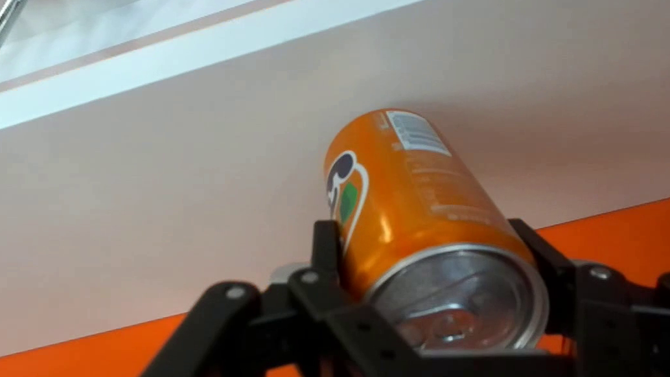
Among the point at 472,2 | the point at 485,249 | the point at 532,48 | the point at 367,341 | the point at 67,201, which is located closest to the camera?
the point at 367,341

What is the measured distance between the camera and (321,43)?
7.25 inches

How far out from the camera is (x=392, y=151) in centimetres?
17.0

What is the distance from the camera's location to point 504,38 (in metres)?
0.194

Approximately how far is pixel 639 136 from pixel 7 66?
758 millimetres

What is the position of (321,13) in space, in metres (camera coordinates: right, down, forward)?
(-0.005, -0.068, 0.185)

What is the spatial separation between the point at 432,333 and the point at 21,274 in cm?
26.4

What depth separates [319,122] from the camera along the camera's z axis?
217 millimetres

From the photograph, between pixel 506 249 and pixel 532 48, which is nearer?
pixel 506 249

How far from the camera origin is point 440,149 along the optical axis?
173 millimetres

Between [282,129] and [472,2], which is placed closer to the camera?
[472,2]

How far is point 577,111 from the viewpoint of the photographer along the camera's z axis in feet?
0.772

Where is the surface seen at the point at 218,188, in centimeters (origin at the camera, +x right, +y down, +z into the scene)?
(-6.1, 0.0, 24.5)

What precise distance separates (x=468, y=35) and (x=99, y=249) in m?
0.228

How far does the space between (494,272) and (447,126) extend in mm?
115

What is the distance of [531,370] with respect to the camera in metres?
0.087

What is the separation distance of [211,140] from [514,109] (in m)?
0.144

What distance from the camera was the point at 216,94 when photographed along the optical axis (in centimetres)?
19.7

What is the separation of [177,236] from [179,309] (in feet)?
0.331

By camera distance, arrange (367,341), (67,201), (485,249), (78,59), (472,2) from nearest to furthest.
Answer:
1. (367,341)
2. (485,249)
3. (472,2)
4. (67,201)
5. (78,59)

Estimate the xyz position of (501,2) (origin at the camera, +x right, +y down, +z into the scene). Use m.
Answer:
(0.063, -0.071, 0.181)

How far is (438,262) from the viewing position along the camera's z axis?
0.128m
